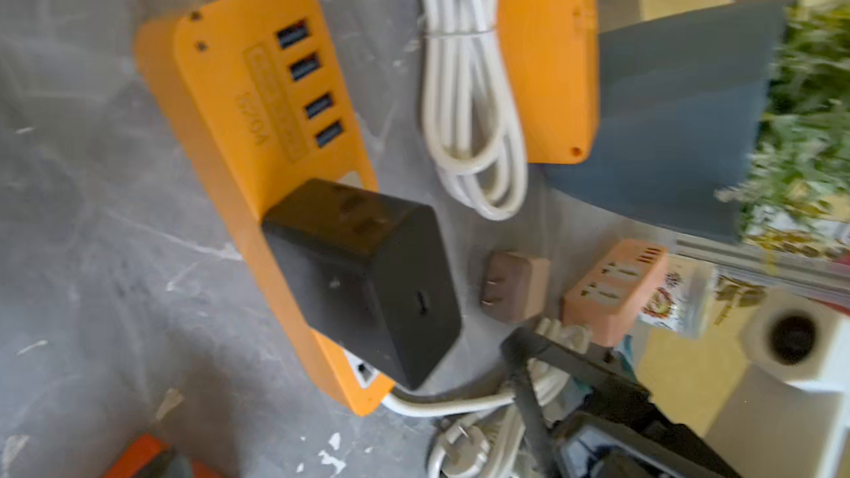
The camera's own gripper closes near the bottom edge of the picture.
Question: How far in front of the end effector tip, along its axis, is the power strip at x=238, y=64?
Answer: About 67 mm

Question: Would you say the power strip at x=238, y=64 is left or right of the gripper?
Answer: Left

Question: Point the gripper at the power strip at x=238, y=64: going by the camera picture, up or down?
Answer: Up

